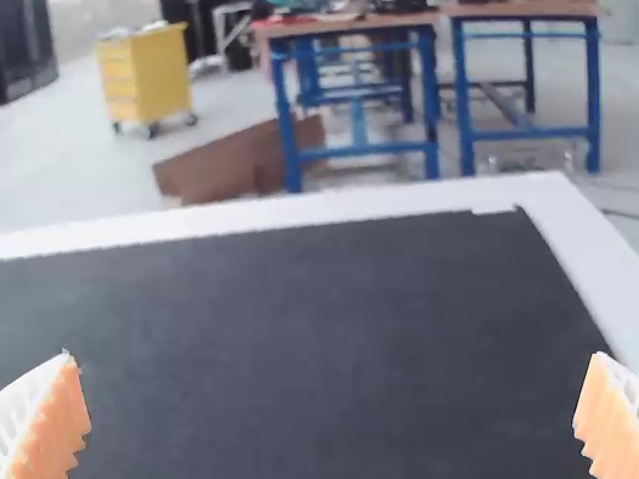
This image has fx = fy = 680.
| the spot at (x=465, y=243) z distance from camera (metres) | 0.865 |
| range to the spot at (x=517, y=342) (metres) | 0.639 |
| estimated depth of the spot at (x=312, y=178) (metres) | 3.714 |
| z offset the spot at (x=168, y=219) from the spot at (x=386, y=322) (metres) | 0.387 |
